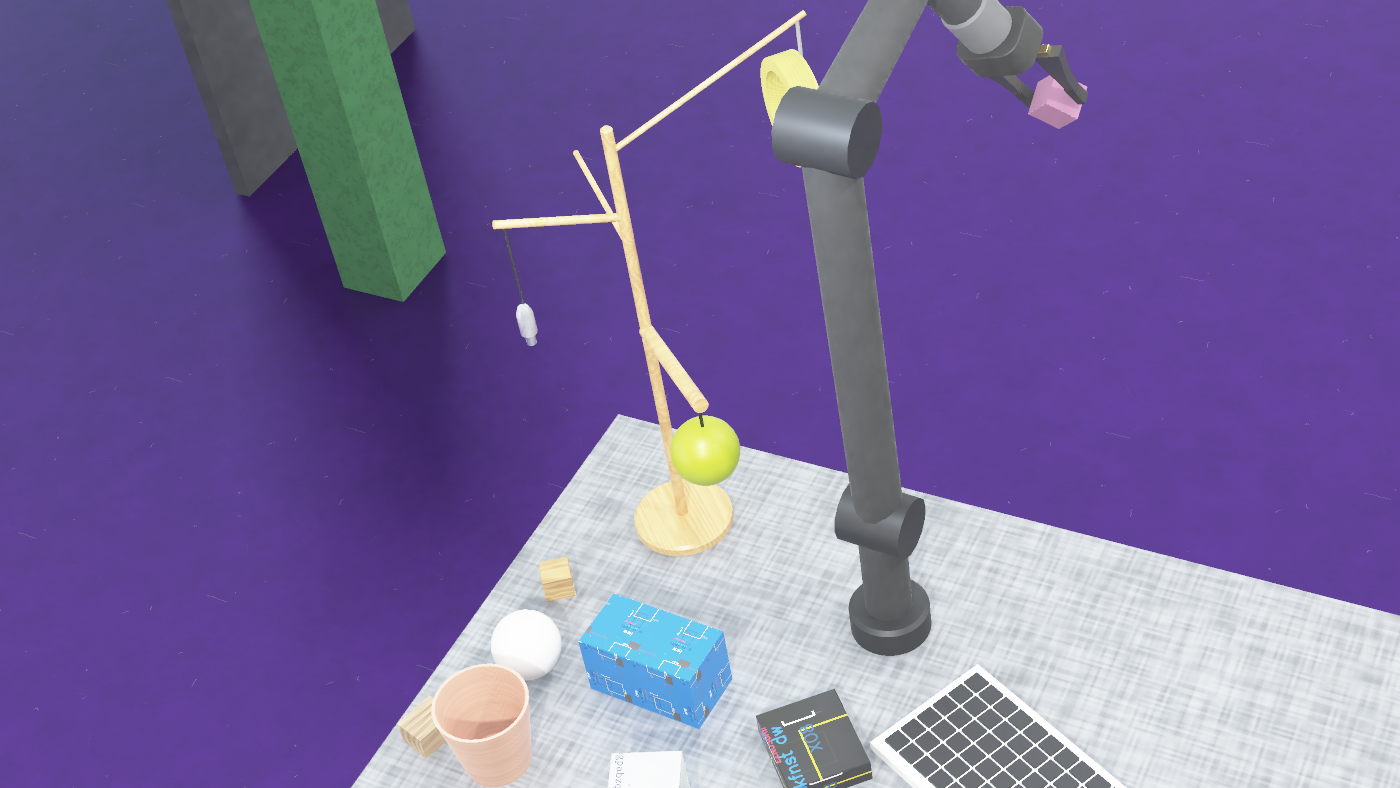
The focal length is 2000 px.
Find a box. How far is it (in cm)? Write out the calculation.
Location: (814, 744)
Edges: (772, 761), (855, 732)
Size in the image = √((855 − 772)² + (761 − 732)²) = 88 px
Physical size ≈ 7.8 cm
Distance = focal length × physical size / size in the image = 2000 × 7.8 / 88 = 177.3 cm
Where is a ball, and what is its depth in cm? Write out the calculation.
Location: (526, 643)
Edges: (497, 625), (556, 660)
Size in the image = √((556 − 497)² + (660 − 625)²) = 69 px
Physical size ≈ 6.4 cm
Distance = focal length × physical size / size in the image = 2000 × 6.4 / 69 = 185.5 cm
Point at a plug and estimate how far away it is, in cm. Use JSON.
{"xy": [527, 323], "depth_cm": 177.9}
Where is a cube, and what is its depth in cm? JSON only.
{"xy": [557, 579], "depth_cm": 195.2}
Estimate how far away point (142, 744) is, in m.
2.870
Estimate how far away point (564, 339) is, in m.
3.400
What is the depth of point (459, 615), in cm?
297.1
